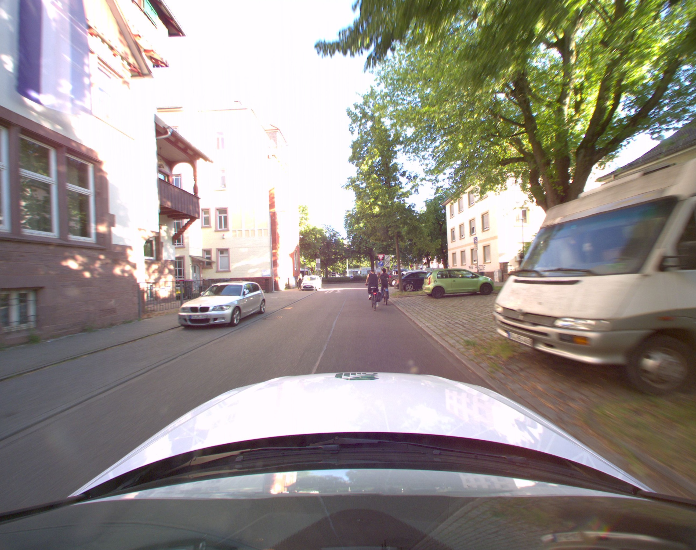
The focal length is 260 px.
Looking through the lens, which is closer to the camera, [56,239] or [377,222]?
[56,239]

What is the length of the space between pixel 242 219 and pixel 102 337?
796 inches

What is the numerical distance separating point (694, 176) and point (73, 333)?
40.4 ft

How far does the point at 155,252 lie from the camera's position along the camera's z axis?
14.8 meters

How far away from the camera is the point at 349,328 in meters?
7.31

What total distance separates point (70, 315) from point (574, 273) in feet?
36.5

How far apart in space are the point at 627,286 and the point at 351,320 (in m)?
6.46

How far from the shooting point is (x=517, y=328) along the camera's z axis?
3.79 meters

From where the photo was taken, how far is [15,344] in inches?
231

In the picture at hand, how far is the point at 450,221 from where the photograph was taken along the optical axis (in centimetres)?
3311

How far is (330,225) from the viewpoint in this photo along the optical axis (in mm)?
49650

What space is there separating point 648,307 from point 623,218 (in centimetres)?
109

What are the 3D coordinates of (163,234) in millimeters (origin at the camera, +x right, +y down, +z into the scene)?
(-11094, -2251, 15240)

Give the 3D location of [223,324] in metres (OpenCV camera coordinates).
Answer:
(-4.01, 1.53, 8.04)

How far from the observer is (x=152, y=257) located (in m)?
14.7

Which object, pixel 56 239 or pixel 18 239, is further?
pixel 56 239

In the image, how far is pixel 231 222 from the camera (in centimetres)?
2560

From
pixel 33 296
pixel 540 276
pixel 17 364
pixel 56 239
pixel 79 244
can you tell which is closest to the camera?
pixel 540 276

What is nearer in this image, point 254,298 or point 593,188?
point 593,188

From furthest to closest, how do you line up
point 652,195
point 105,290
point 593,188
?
point 105,290
point 593,188
point 652,195

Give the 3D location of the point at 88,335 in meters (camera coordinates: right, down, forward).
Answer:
(-7.30, 1.67, 7.18)

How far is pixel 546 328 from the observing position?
3.28 m

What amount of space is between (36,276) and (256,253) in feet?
63.7
